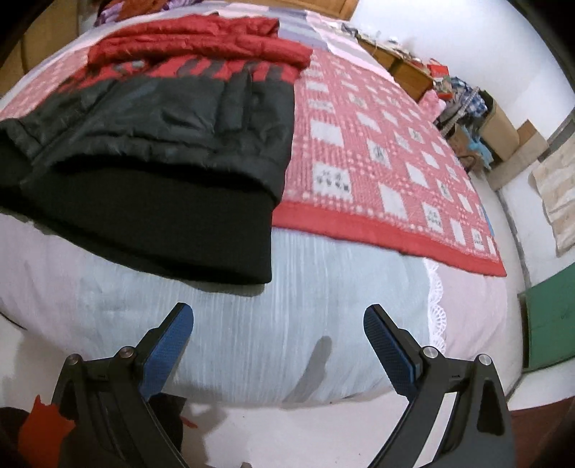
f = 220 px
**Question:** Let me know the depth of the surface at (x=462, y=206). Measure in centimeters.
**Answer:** 30.7 cm

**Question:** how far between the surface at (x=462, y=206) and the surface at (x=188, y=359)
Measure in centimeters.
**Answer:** 46.0 cm

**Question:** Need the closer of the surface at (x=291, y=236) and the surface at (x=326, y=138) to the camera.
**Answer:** the surface at (x=291, y=236)

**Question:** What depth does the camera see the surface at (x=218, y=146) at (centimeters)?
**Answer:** 15.4 cm

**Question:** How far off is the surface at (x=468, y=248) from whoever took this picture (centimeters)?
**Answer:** 25.9 cm

